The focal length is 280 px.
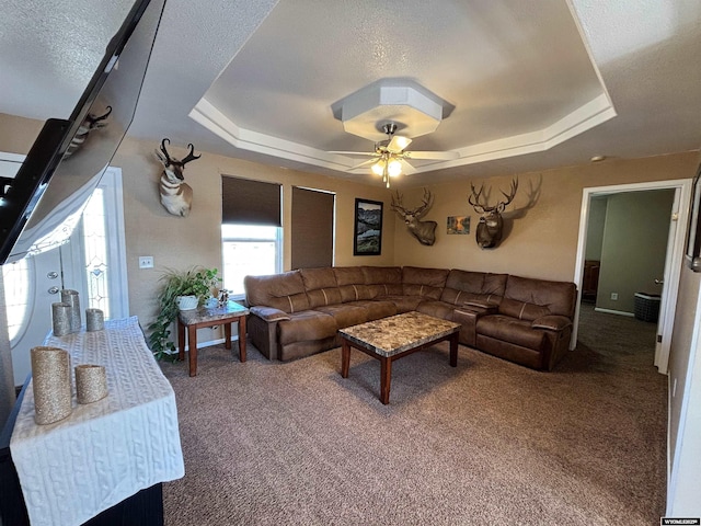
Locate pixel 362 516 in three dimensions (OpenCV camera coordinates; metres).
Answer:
(0.06, 1.33, 1.48)

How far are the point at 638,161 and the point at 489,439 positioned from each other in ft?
11.6

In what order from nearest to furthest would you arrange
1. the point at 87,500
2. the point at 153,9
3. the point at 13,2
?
the point at 153,9
the point at 87,500
the point at 13,2

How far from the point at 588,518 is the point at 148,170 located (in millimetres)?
4504

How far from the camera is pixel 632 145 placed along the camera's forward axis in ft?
9.21

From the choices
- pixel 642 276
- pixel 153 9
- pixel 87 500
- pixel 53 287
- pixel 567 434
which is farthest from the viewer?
pixel 642 276

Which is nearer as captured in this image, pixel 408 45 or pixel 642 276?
pixel 408 45

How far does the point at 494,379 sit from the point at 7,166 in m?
4.91

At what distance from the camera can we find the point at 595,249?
6.47 metres

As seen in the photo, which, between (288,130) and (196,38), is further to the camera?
(288,130)

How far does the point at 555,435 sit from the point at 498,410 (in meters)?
0.40

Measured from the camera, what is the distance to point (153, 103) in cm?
217

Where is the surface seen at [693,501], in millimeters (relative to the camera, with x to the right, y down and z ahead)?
(1699, 1179, 1399)

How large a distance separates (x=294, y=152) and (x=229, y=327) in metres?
2.37

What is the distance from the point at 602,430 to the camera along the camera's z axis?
2172mm

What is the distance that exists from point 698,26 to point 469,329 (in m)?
3.13

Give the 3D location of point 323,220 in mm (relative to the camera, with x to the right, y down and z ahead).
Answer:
(-449, -705, 4727)

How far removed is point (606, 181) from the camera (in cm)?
345

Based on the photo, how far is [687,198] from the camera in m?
2.98

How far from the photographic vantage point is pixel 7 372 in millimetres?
1331

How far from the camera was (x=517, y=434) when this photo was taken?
2.11 meters

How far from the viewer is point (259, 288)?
3793mm
